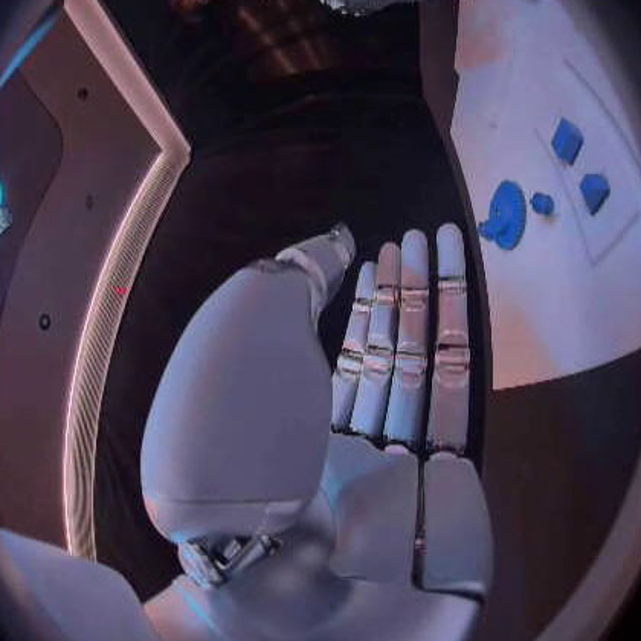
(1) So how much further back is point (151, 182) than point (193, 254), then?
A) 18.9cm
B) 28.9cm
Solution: A)
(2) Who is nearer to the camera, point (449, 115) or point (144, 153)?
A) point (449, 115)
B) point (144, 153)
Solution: A)
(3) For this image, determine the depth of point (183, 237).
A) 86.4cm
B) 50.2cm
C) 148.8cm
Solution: A)
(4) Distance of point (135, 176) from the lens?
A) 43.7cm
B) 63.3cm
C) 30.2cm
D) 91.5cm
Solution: D)
